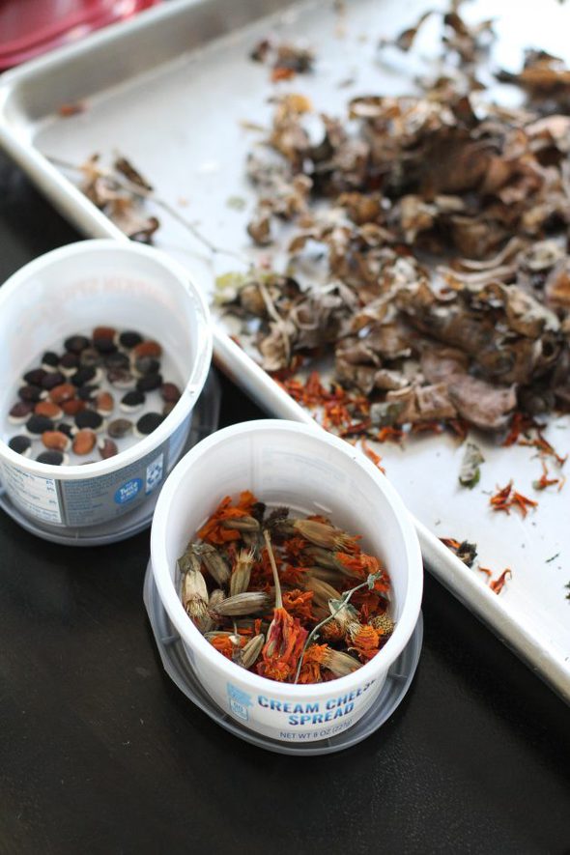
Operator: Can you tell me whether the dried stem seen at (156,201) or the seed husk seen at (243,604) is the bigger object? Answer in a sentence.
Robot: That's the dried stem.
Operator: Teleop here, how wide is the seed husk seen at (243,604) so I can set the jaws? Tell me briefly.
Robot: Just about 8 mm.
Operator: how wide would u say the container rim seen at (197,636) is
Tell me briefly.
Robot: Looks like 102 mm.
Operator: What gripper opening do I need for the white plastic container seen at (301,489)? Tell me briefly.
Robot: Just about 99 mm.
